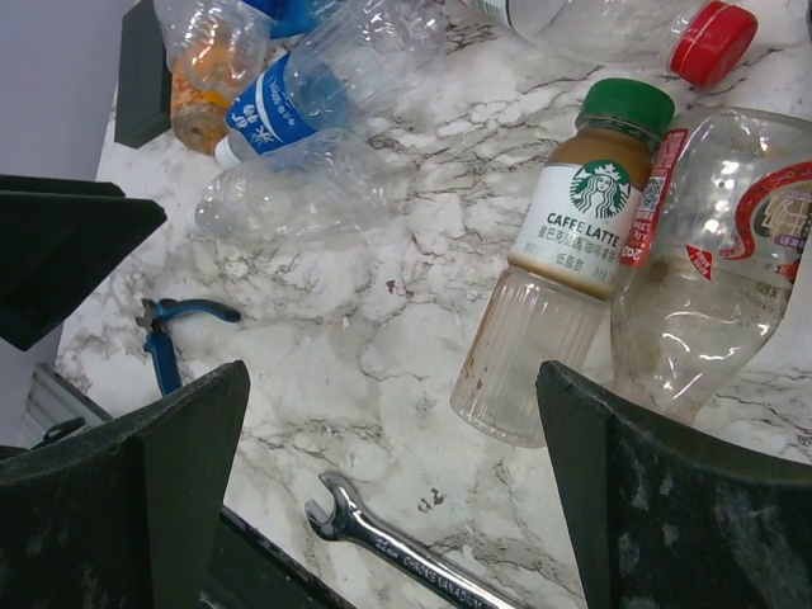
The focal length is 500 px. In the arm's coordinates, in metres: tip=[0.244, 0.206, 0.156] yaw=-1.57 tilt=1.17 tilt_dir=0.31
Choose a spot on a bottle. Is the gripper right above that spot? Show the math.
Bottle: at (548, 305)
Spot straight below the gripper: (519, 383)
Offset right in the picture ~ 0.017 m
Offset up in the picture ~ 0.034 m
Picture right, in the arm's axes = (cos(yaw), sin(yaw)) = (cos(-1.57), sin(-1.57)) = (0.001, -1.000)
Picture up, in the arm's axes = (-sin(yaw), cos(yaw)) = (1.000, 0.001)
Move = offset right * picture right + offset up * picture up = 0.017 * (0.001, -1.000) + 0.034 * (1.000, 0.001) = (0.034, -0.017) m
New position = tip + move = (0.244, 0.206) + (0.034, -0.017) = (0.278, 0.189) m
Distance to move = sqrt(0.034**2 + (-0.017)**2) = 0.038 m
Lined up (within 0.02 m)? 0.038 >= 0.02, so no
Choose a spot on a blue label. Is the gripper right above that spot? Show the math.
Blue label: at (263, 114)
Spot straight below the gripper: (519, 383)
Offset right in the picture ~ -0.170 m
Offset up in the picture ~ 0.191 m
Picture right, in the arm's axes = (cos(yaw), sin(yaw)) = (cos(-1.57), sin(-1.57)) = (0.001, -1.000)
Picture up, in the arm's axes = (-sin(yaw), cos(yaw)) = (1.000, 0.001)
Move = offset right * picture right + offset up * picture up = -0.170 * (0.001, -1.000) + 0.191 * (1.000, 0.001) = (0.191, 0.170) m
New position = tip + move = (0.244, 0.206) + (0.191, 0.170) = (0.435, 0.376) m
Distance to move = sqrt(0.191**2 + 0.170**2) = 0.256 m
Lined up (within 0.02 m)? 0.256 >= 0.02, so no
